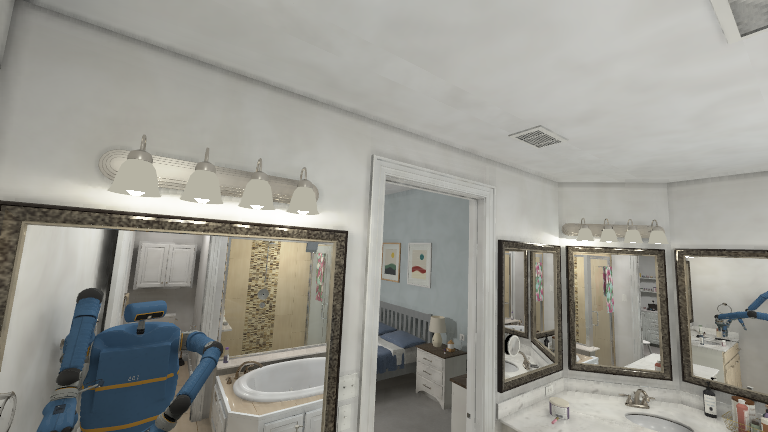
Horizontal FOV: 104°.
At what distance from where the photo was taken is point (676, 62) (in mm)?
1111

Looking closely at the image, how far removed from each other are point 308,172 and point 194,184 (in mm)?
524

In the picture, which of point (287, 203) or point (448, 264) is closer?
point (287, 203)

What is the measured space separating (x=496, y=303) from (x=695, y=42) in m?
1.742

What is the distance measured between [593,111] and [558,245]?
1.581 meters

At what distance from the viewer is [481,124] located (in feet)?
5.616

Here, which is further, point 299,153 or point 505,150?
point 505,150

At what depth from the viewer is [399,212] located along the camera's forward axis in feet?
19.497

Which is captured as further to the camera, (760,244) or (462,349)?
(462,349)

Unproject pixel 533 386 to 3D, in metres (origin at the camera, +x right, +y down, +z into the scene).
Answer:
(1.197, 1.365, 2.435)

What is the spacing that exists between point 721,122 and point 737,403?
6.796 ft

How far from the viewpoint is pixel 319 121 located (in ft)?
4.996

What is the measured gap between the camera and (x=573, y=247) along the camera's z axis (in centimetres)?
277.7

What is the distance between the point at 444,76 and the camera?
1267 millimetres

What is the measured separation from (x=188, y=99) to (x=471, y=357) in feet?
7.378

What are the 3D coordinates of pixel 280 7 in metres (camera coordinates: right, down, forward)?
(-0.321, -0.647, 0.943)

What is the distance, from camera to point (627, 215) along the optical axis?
2.761 meters

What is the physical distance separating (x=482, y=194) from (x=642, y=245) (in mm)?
1718

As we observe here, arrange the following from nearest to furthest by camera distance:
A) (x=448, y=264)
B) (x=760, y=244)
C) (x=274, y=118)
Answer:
1. (x=274, y=118)
2. (x=760, y=244)
3. (x=448, y=264)

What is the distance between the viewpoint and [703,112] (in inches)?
57.56

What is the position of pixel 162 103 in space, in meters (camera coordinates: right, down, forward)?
(-0.841, -0.427, 1.155)

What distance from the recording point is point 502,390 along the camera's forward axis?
84.63 inches

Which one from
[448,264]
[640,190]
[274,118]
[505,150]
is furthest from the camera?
[448,264]
